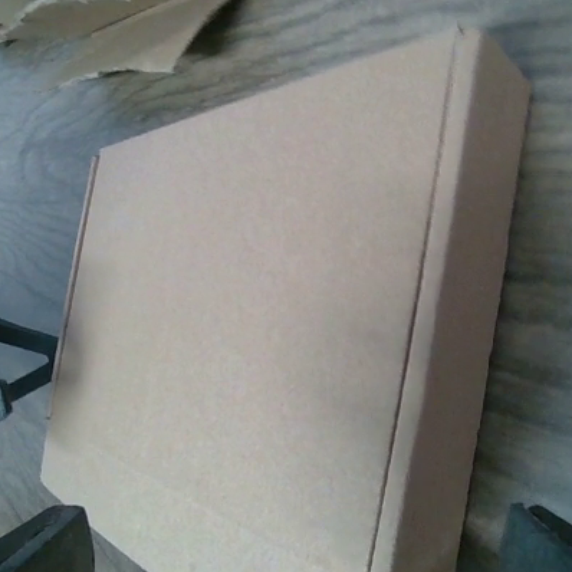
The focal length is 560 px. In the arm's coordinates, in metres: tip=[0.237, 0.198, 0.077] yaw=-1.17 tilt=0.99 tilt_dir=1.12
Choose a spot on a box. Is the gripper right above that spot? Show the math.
Box: at (285, 279)
Where the gripper would land: (428, 524)
Error right in the image ≈ -0.036 m
Error up in the image ≈ 0.064 m
Image right, in the arm's axes = (cos(yaw), sin(yaw)) = (cos(-1.17), sin(-1.17)) = (0.390, -0.921)
Image up, in the arm's axes = (-sin(yaw), cos(yaw)) = (0.921, 0.390)
Move = error right * image right + error up * image up = -0.036 * (0.390, -0.921) + 0.064 * (0.921, 0.390) = (0.045, 0.058) m
New position = tip + move = (0.237, 0.198) + (0.045, 0.058) = (0.282, 0.256) m
Distance to move = sqrt(0.045^2 + 0.058^2) = 0.073 m
Lined up (within 0.02 m)? 0.073 >= 0.02, so no
